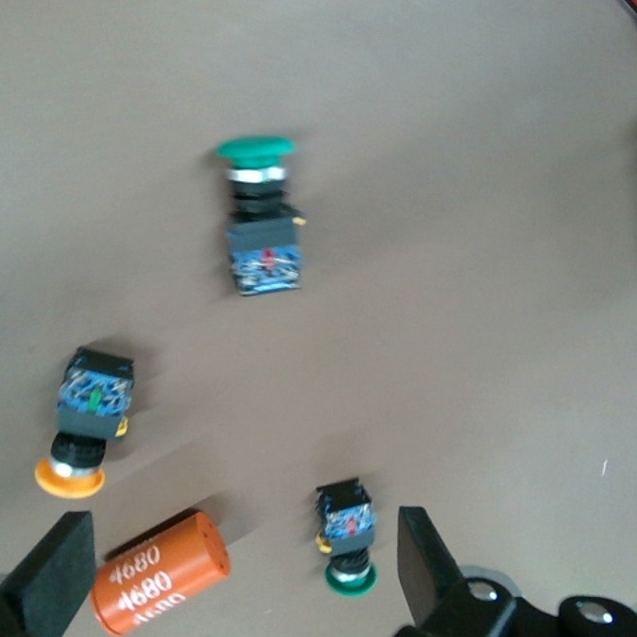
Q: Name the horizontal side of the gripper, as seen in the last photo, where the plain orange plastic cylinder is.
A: Left.
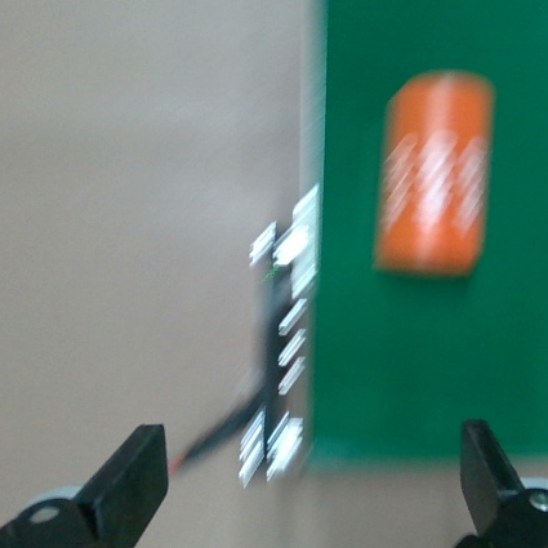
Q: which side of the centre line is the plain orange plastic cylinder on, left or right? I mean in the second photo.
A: Right.
